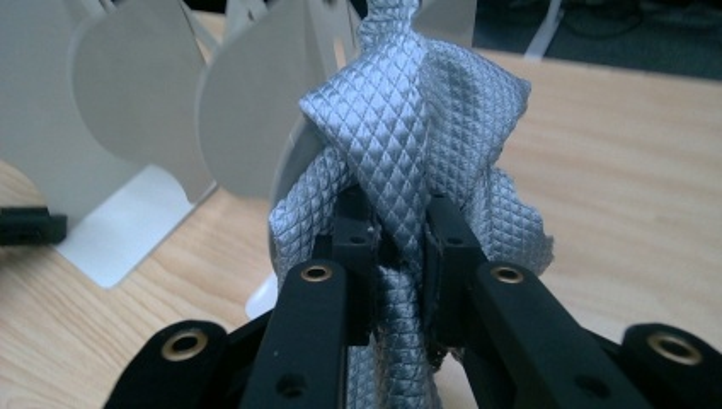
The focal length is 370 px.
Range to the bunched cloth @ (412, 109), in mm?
approximately 84 mm
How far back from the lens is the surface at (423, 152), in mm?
approximately 86 mm
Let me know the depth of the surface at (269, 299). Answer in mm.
approximately 250 mm
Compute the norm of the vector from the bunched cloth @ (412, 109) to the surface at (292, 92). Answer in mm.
approximately 134 mm
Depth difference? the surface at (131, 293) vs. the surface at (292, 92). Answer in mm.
approximately 64 mm
